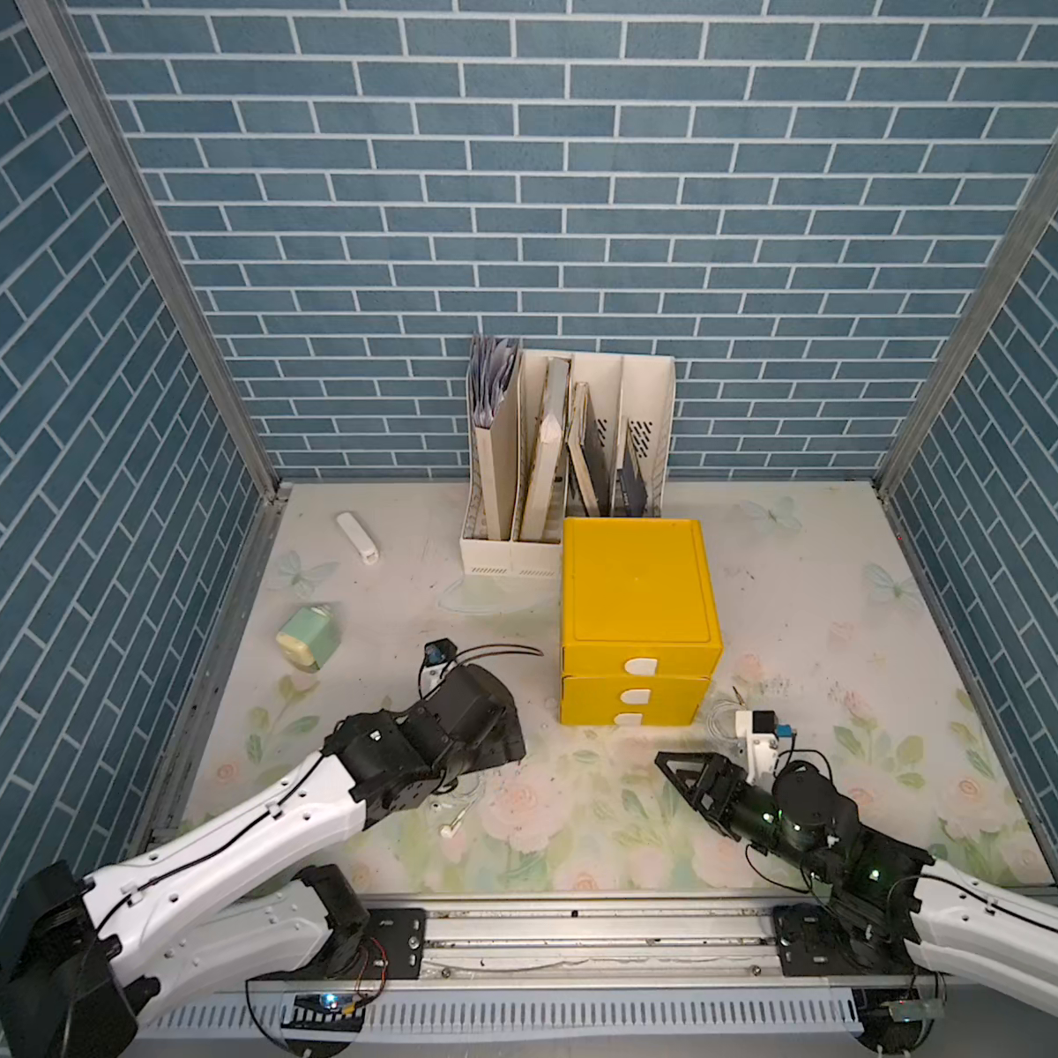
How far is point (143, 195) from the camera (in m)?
0.855
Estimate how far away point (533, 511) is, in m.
1.056
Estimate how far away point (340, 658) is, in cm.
99.2
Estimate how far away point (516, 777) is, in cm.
88.1
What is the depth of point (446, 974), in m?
0.733
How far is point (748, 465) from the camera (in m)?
1.251
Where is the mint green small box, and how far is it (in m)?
(309, 634), 0.937 m
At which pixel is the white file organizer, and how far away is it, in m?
(555, 437), 0.941 m
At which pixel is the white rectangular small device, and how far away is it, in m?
(368, 552), 1.095 m
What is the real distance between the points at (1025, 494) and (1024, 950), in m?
0.618
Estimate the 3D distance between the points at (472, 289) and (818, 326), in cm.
54.5
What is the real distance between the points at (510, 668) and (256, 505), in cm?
62.7
